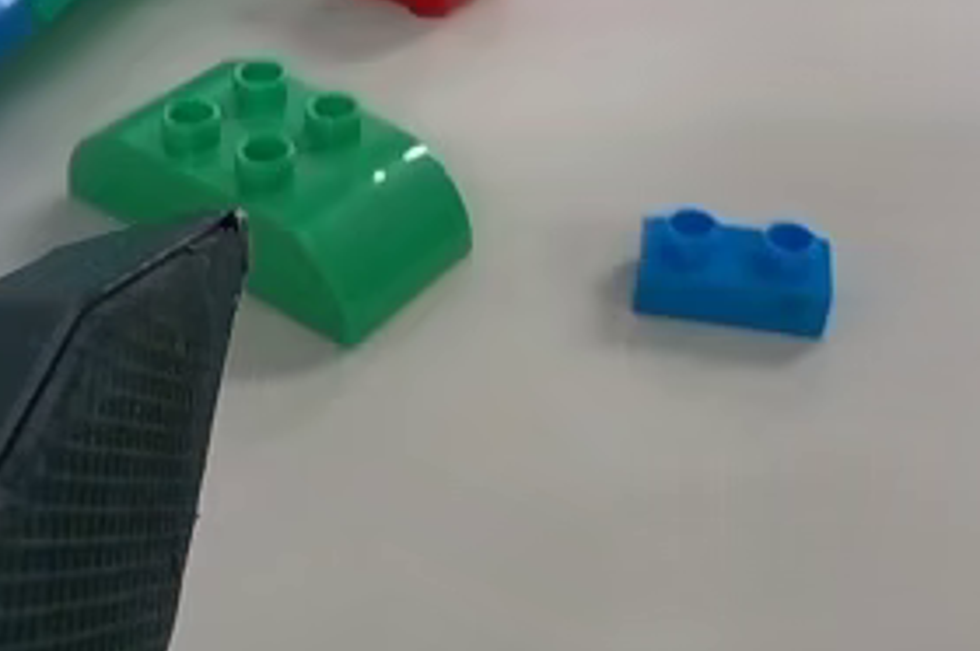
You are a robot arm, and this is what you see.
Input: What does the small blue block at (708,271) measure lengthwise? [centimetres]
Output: About 3cm
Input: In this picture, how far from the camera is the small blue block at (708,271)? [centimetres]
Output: About 22cm
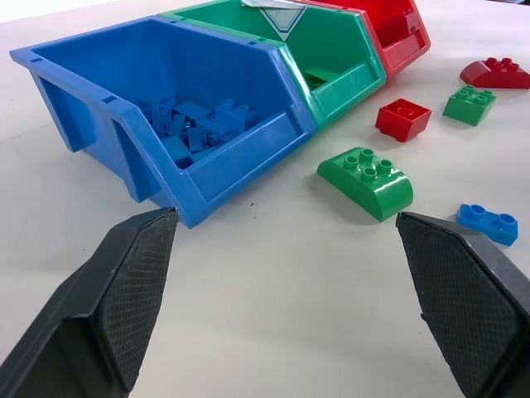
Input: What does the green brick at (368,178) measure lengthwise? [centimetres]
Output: About 6cm
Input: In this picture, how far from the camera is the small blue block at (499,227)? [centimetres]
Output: About 19cm
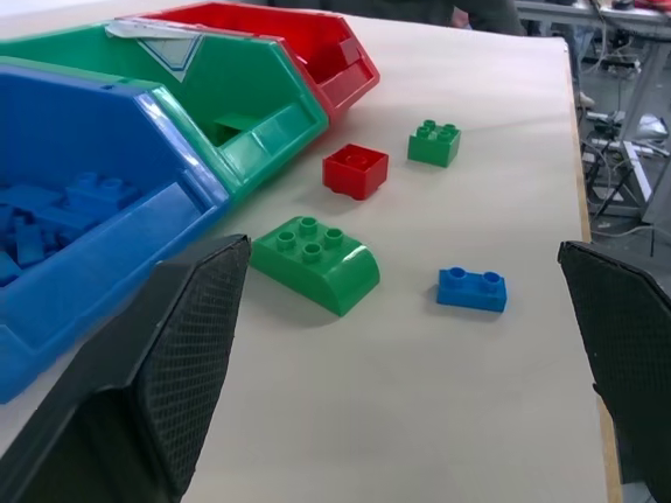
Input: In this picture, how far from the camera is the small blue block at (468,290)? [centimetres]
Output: About 22cm
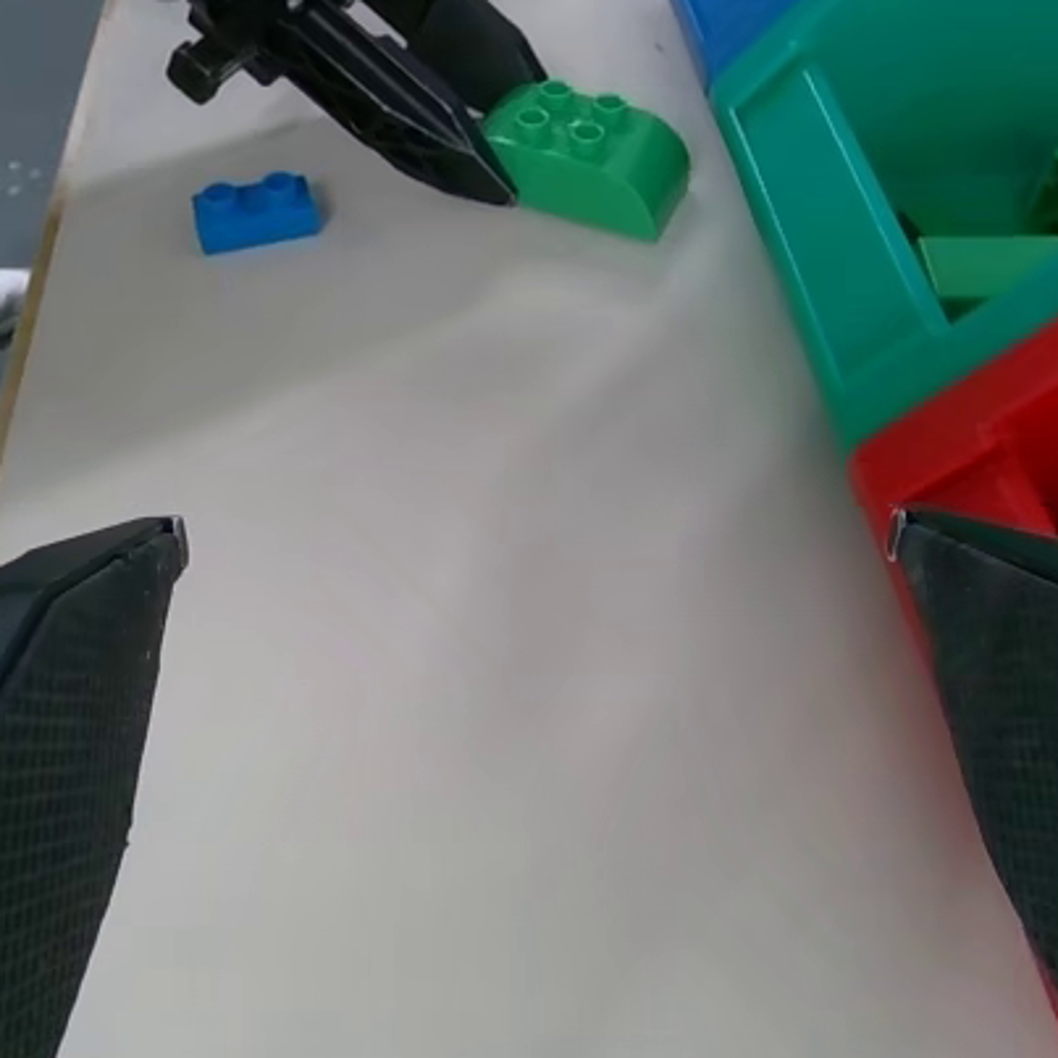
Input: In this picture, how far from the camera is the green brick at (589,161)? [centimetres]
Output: About 28cm
